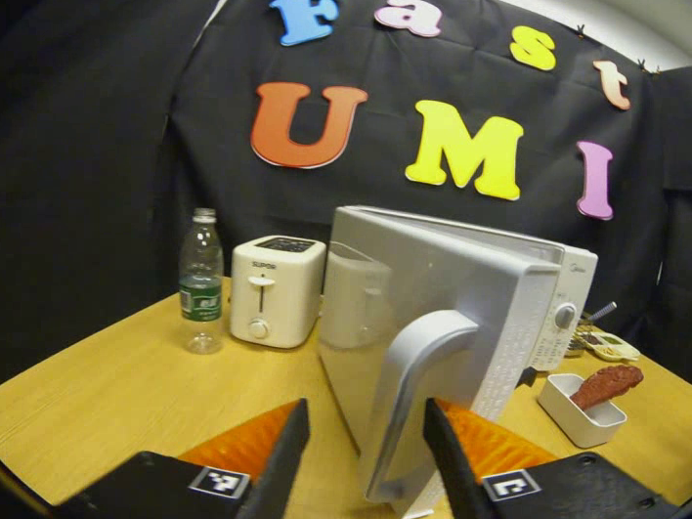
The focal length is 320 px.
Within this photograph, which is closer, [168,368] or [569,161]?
[168,368]

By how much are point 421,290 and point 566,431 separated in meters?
0.326

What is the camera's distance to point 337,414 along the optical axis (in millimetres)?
299

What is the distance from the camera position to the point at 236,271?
40.8cm

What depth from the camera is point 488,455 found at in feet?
0.259

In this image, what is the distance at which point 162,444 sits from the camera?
0.660 feet

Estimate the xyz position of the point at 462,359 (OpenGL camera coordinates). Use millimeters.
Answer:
(51, -51, -126)

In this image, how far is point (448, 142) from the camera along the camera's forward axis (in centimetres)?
77.0

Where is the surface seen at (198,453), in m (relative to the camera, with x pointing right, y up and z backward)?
(-0.055, -0.076, -0.081)

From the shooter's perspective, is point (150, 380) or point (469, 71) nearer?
point (150, 380)

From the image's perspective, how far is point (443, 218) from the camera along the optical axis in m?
0.796

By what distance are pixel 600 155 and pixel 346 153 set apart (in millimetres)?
817

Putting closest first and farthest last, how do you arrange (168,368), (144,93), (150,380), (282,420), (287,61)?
(282,420)
(150,380)
(168,368)
(144,93)
(287,61)

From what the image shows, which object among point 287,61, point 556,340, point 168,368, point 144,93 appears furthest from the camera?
point 287,61

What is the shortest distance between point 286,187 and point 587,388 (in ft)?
2.575

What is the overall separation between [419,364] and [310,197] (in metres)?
0.704

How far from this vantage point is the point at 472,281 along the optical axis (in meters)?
0.129

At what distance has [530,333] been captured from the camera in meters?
0.114

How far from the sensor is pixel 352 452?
242mm

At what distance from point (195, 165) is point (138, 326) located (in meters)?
0.504

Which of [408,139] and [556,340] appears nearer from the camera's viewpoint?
[556,340]

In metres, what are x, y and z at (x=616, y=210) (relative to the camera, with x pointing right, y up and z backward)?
(0.875, 0.193, -0.726)

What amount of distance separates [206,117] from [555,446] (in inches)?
40.35
